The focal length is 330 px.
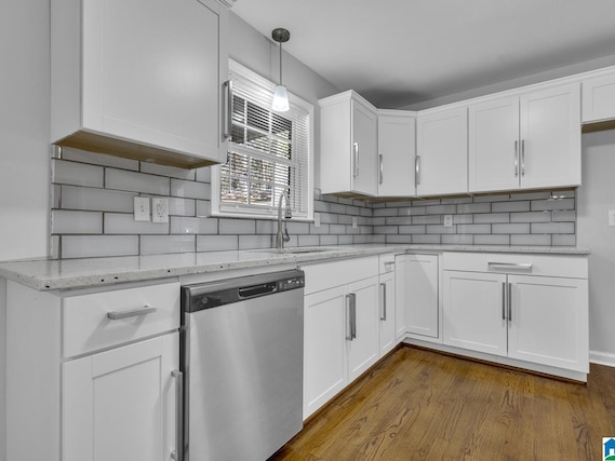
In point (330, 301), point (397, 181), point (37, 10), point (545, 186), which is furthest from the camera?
point (397, 181)

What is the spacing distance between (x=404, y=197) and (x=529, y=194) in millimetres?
1046

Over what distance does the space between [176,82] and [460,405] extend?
2.27 metres

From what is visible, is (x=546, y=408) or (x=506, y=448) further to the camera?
(x=546, y=408)

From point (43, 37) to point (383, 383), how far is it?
8.32 ft

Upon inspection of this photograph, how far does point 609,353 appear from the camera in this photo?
254 centimetres

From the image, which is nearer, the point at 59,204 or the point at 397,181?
the point at 59,204

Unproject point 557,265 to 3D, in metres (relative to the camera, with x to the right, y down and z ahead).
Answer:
(1.75, 0.24, 2.26)

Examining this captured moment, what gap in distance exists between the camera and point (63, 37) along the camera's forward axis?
4.10 feet

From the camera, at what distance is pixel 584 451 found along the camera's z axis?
4.94 ft

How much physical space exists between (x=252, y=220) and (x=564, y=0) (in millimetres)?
2343

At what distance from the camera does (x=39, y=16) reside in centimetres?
133

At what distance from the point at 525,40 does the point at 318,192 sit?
1897 millimetres

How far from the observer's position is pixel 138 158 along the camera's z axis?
1566 millimetres

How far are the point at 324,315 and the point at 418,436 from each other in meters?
0.76

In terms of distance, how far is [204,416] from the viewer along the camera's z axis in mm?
1161

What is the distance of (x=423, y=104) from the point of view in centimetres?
348

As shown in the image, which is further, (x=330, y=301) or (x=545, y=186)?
(x=545, y=186)

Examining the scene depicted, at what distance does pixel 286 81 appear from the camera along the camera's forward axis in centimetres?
255

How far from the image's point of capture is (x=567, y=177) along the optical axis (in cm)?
240

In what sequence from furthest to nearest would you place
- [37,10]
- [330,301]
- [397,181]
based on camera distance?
[397,181], [330,301], [37,10]

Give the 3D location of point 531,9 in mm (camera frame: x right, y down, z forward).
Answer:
(1401, -1385, 2028)

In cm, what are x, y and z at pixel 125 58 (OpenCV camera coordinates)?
(-66, -63, 123)
